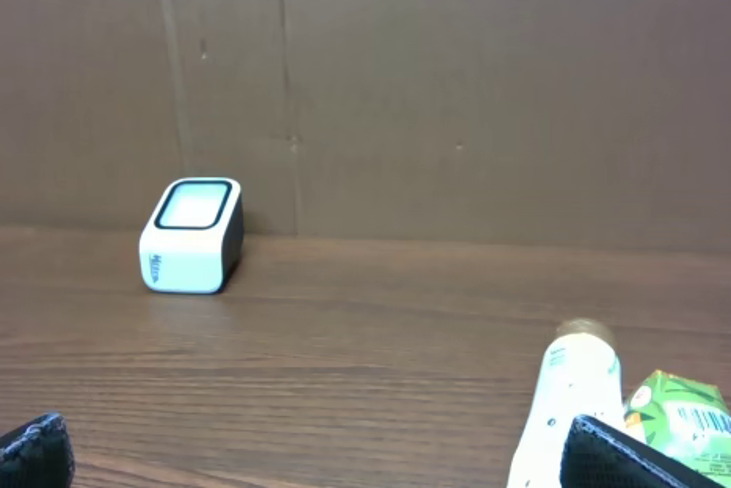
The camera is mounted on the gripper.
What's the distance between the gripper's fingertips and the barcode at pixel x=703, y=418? 275 mm.
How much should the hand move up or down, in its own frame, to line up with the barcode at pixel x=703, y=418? 118 mm down.
